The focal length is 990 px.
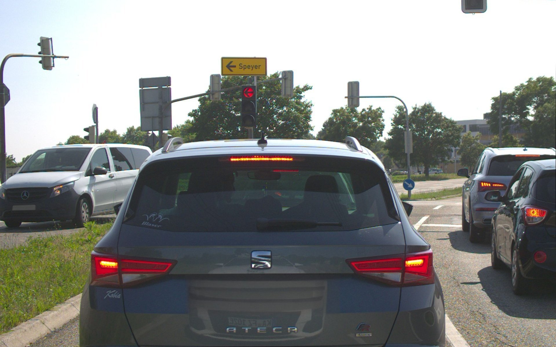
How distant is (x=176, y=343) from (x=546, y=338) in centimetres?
485

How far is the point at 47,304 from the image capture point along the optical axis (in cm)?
905

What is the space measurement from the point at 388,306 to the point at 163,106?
4921cm

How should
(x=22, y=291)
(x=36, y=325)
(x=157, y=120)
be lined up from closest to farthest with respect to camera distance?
(x=36, y=325) → (x=22, y=291) → (x=157, y=120)

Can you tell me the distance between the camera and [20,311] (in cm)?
851

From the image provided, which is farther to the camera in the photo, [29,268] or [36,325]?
[29,268]

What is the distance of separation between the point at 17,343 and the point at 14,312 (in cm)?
94

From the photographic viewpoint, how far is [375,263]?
14.3 feet

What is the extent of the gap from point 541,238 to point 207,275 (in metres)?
6.84

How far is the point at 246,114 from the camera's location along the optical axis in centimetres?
6793

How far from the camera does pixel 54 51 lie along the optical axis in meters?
40.8

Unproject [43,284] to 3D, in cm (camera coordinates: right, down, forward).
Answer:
(-245, 120, 1044)

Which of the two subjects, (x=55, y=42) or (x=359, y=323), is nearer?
(x=359, y=323)

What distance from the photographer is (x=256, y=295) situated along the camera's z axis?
446 cm

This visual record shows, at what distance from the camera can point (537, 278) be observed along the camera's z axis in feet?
34.1

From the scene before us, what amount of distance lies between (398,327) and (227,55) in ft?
74.1

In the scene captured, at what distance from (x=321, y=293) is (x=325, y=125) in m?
66.7

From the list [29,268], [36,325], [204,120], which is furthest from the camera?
[204,120]

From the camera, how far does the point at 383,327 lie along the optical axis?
4332 mm

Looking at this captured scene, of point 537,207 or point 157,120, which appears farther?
point 157,120

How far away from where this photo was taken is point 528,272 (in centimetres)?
1042

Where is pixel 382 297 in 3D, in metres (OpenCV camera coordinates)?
(0.47, 0.56, 4.38)

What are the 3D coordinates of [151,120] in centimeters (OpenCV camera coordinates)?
(-670, -264, 5347)
